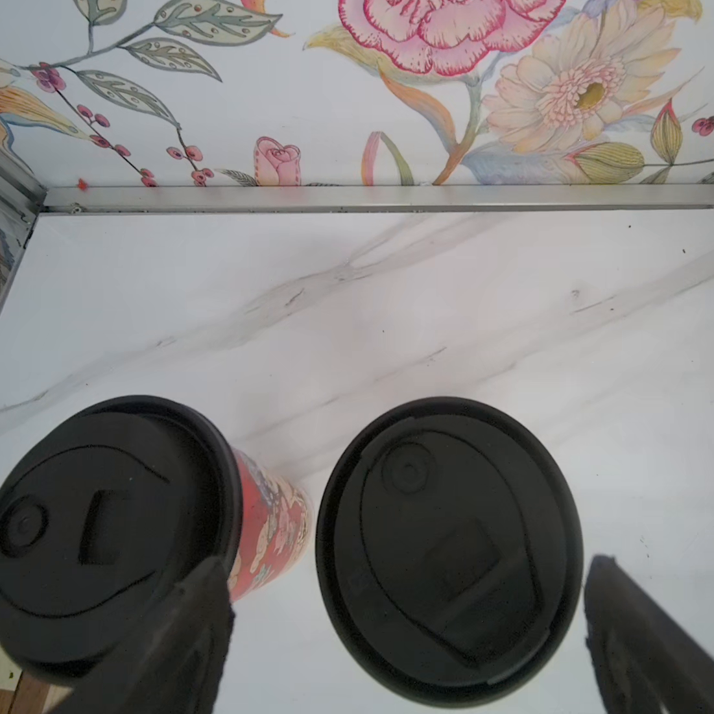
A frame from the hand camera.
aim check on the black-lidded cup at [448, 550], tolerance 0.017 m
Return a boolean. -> False
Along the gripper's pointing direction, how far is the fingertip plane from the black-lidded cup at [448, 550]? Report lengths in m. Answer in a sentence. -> It's 0.030 m.
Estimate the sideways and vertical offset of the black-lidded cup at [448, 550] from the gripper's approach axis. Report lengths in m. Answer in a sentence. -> The gripper should go 0.012 m right and 0.028 m down.
